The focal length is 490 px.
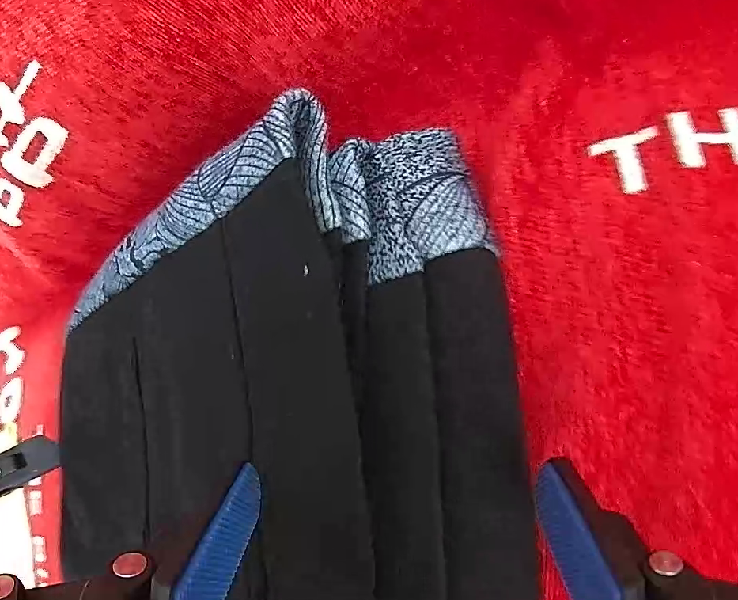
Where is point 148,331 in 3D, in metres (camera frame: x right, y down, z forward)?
(-0.095, 0.012, 0.196)

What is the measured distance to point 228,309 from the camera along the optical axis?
15.9cm

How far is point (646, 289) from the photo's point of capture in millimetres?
141

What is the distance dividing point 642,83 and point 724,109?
3.4cm

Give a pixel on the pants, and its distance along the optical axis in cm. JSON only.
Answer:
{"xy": [290, 396], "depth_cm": 13.7}

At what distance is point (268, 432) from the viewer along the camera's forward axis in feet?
0.457

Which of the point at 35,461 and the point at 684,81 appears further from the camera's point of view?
the point at 35,461

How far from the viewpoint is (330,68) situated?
187mm

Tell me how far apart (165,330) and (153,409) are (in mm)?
35

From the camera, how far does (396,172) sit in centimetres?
16.4

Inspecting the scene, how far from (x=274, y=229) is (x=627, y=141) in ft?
0.424

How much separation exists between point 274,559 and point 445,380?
0.239 feet

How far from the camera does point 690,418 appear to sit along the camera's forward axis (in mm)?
122

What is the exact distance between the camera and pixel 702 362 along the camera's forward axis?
0.123 meters

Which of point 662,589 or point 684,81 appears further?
point 684,81

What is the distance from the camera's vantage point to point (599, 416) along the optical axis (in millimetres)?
139

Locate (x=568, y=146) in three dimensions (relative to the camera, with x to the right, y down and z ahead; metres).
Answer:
(0.075, -0.060, 0.170)

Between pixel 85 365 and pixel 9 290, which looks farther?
pixel 9 290

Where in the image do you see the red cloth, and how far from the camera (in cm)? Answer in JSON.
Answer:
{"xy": [724, 317], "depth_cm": 12.2}
